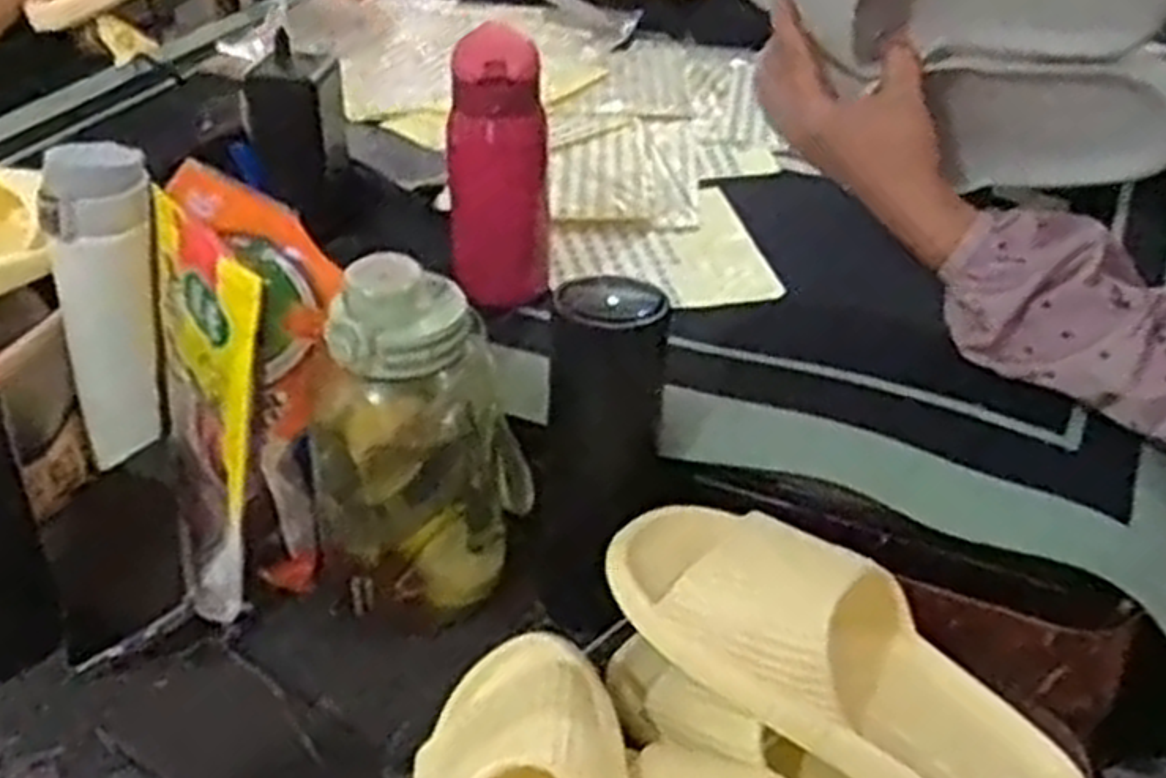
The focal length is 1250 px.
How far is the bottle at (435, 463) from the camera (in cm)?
70.6
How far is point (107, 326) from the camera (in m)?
0.774
